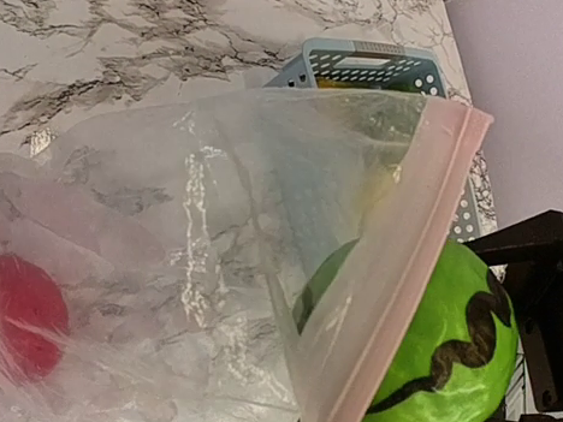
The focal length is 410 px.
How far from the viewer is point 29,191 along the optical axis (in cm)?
23.6

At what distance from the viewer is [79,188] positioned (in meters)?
0.256

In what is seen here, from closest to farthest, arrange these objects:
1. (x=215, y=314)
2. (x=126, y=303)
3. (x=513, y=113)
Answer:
(x=126, y=303) < (x=215, y=314) < (x=513, y=113)

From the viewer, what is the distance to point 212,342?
285 millimetres

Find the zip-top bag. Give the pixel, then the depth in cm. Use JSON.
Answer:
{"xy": [166, 278], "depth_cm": 27.1}

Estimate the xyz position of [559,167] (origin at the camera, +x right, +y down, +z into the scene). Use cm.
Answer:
(46.4, -7.5, 56.6)

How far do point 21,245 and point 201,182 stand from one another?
136 mm

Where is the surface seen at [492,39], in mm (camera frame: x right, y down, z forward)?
(375, -314, 619)

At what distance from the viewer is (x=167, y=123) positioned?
302mm

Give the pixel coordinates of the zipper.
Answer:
(402,260)

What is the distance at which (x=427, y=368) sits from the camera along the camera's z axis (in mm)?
93

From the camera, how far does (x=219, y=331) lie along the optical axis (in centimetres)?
28.7

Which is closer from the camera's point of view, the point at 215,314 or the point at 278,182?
the point at 215,314

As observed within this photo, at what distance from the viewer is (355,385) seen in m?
0.077

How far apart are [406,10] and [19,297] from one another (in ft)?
1.986

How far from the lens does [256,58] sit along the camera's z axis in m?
0.370

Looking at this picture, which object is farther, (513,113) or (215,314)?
(513,113)

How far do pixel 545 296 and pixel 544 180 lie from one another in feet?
1.814

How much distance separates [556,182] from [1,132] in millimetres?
738
